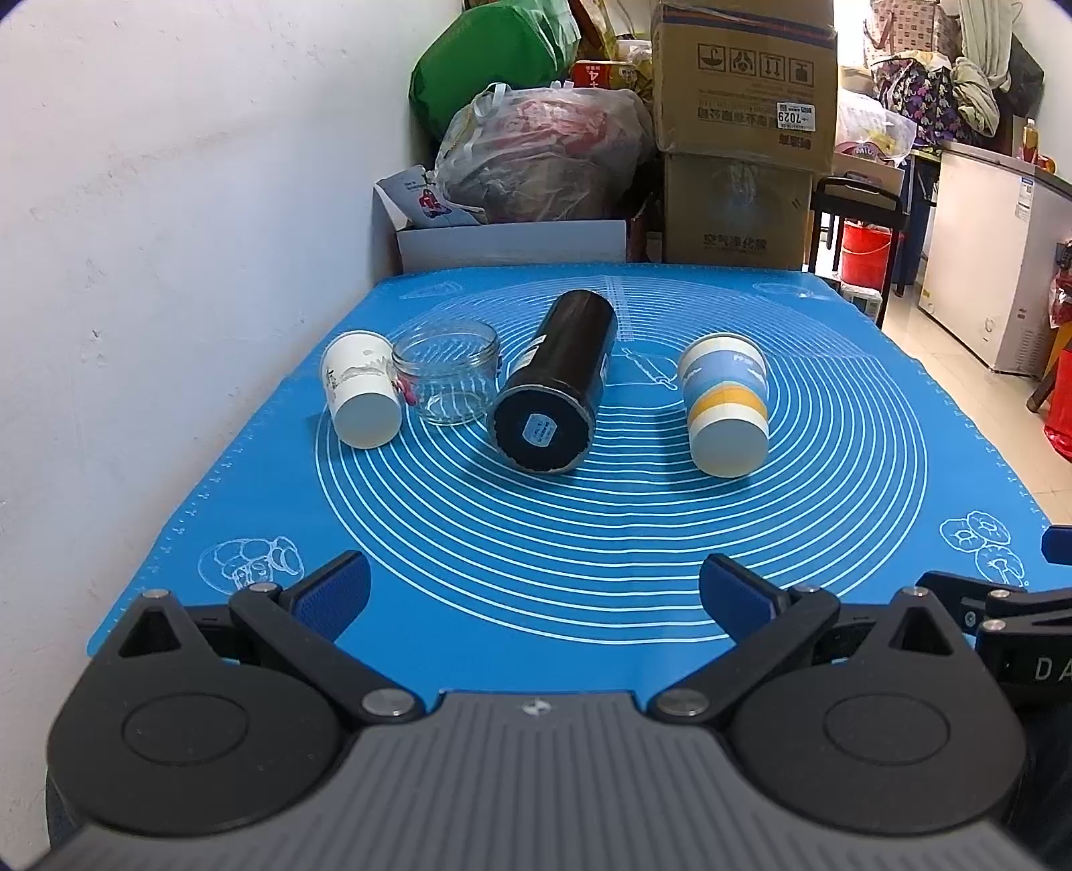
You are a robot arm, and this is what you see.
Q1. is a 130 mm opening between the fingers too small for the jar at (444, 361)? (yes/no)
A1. No.

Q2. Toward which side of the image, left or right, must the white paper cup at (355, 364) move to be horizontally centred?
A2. right

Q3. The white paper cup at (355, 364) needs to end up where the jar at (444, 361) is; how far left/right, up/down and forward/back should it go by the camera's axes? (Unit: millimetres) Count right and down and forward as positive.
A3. +68, -3, +18

